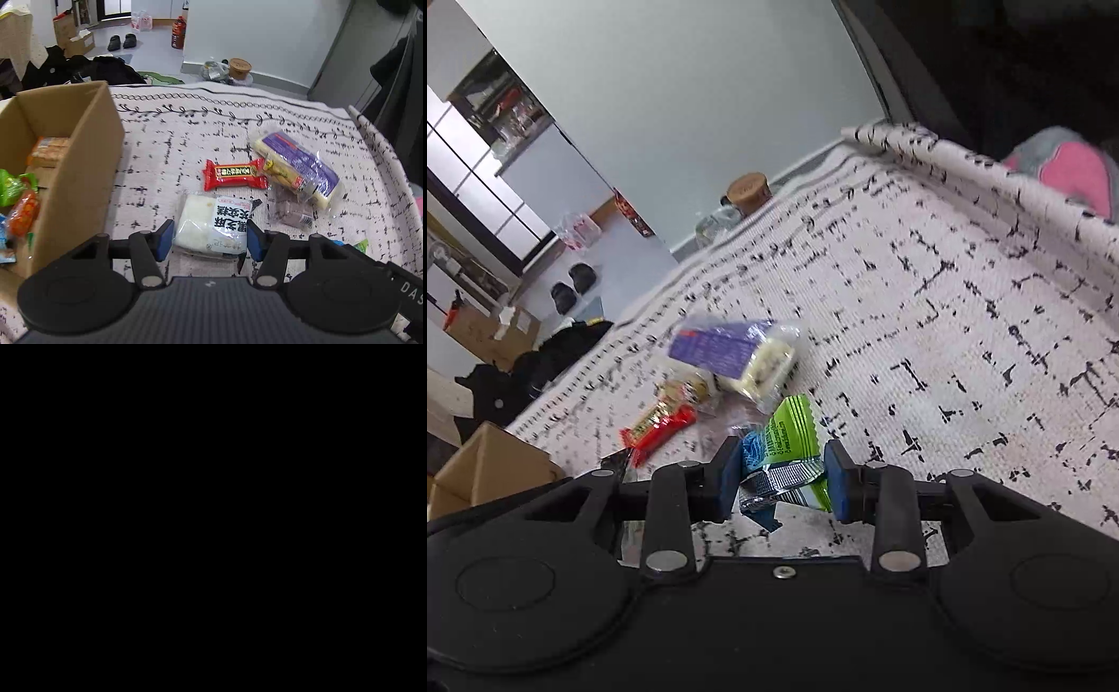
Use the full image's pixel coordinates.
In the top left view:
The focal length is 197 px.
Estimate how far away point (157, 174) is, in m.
0.204
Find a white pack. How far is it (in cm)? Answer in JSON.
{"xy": [214, 225], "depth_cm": 13.3}
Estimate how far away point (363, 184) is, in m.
0.223
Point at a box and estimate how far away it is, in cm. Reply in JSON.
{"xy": [79, 147], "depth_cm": 11.6}
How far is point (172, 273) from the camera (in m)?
0.153
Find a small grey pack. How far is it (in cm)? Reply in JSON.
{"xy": [291, 214], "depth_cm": 17.6}
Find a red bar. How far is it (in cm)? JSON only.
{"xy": [237, 174], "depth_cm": 19.8}
